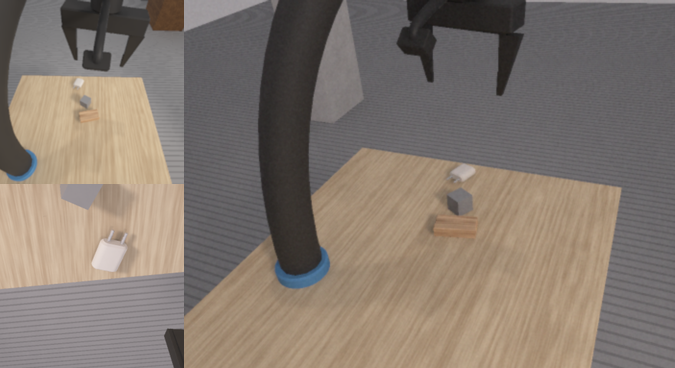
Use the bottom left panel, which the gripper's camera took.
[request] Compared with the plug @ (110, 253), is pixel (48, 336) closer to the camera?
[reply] nope
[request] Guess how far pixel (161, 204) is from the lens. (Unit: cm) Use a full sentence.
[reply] In camera coordinates, pixel (161, 204) has a depth of 41.7 cm.
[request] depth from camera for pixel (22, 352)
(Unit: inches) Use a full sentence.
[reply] From where the picture was taken, pixel (22, 352) is about 66.0 in away.
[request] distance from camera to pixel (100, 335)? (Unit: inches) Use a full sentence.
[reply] Pixel (100, 335) appears at a camera distance of 65.1 in.
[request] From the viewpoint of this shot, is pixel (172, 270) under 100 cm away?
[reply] yep
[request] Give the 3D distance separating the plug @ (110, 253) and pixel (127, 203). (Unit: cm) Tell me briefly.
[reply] Straight-line distance, the plug @ (110, 253) to pixel (127, 203): 6.8 cm.
